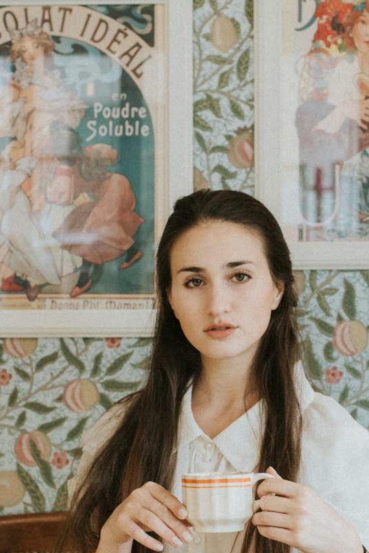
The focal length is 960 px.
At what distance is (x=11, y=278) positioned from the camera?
93.0 inches

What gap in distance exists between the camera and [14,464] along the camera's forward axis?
233 cm

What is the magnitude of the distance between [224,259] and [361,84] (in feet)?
2.66

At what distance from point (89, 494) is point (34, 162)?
3.05ft

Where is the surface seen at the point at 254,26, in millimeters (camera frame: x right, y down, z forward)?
(169, -604, 2352)

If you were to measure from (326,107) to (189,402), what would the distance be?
0.89 meters

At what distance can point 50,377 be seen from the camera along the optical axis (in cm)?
234

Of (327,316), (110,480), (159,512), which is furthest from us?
(327,316)

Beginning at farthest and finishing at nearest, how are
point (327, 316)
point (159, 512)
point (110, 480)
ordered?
1. point (327, 316)
2. point (110, 480)
3. point (159, 512)

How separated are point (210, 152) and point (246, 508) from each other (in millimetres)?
1199

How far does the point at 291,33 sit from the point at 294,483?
1.33m

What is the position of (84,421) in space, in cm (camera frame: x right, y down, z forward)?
(-24, 36, 233)

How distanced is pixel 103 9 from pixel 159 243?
0.77 m

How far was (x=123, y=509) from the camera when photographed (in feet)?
4.87

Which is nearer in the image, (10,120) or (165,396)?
(165,396)

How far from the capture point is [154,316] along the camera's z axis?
2.31 meters

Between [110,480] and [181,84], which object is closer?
[110,480]

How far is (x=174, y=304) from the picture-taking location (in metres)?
1.79

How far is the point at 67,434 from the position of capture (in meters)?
2.34

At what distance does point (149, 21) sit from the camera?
7.80 feet

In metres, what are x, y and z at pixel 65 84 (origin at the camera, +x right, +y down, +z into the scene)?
(-0.29, -0.47, 2.40)

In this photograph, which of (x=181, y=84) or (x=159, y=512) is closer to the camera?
(x=159, y=512)

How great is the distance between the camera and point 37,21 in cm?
240
